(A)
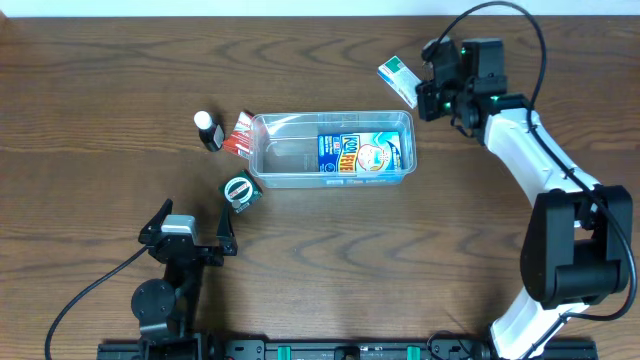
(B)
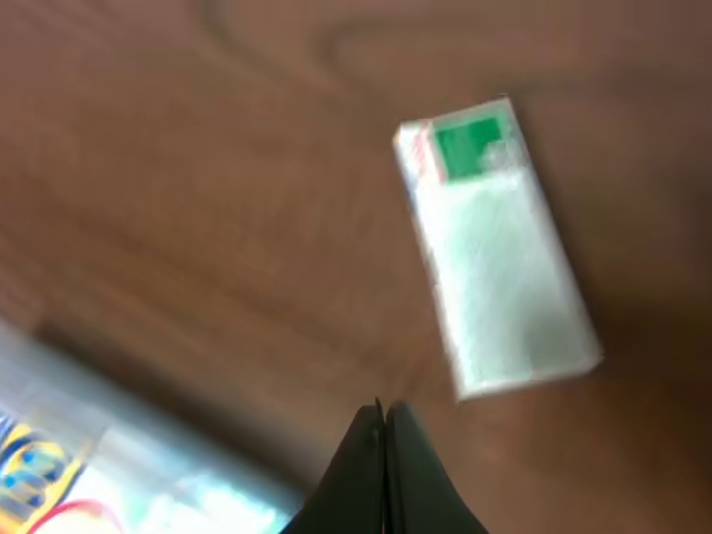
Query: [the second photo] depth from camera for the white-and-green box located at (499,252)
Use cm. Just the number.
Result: 19.0
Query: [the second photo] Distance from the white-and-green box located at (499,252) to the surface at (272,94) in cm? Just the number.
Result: 16.0
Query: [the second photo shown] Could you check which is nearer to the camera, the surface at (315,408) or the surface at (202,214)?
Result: surface at (315,408)
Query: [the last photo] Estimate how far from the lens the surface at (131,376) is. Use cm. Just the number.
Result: 23.5
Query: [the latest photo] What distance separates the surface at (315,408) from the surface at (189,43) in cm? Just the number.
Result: 22.9
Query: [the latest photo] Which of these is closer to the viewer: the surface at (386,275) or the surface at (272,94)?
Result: surface at (386,275)
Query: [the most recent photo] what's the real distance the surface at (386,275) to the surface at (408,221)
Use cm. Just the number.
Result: 2.9
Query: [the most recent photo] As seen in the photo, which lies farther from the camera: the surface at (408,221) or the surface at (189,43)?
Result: surface at (189,43)
